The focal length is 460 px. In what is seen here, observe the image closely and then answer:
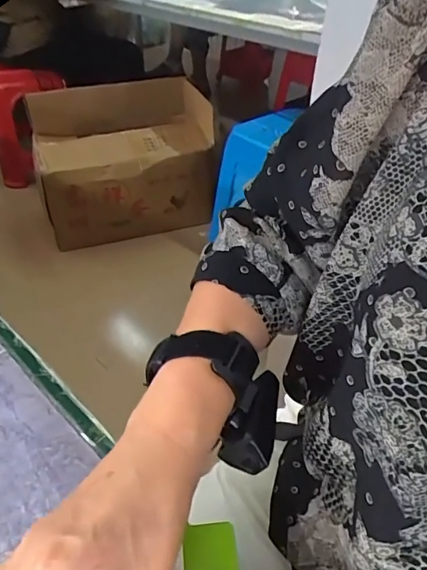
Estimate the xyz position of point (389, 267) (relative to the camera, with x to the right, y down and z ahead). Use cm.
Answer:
(8.1, -0.8, 20.9)

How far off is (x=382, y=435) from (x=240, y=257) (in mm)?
149

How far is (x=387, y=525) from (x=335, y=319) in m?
0.125

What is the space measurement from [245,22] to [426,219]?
148.8 cm

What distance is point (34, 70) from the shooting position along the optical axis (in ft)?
6.906

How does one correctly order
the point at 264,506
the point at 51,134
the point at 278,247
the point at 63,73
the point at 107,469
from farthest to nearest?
the point at 63,73, the point at 51,134, the point at 264,506, the point at 278,247, the point at 107,469

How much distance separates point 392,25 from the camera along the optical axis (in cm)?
20.5

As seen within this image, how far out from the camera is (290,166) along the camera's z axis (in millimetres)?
306

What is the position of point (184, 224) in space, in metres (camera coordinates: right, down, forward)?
(-0.122, -0.252, 1.899)

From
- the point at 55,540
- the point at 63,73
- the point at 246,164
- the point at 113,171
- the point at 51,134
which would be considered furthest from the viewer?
the point at 63,73

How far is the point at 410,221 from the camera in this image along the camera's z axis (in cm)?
19.8

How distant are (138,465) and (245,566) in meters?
0.214

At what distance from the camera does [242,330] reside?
30.8cm

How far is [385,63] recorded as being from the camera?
21.4 cm

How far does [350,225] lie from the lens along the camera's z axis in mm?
259

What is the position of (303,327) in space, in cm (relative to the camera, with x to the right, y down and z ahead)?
(6.7, 3.1, 33.6)

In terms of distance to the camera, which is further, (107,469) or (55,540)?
(107,469)

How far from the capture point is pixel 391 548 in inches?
9.12

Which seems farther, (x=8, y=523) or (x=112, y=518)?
(x=8, y=523)

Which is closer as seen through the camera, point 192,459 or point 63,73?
point 192,459

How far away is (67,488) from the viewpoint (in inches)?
11.81

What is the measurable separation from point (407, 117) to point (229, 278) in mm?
146
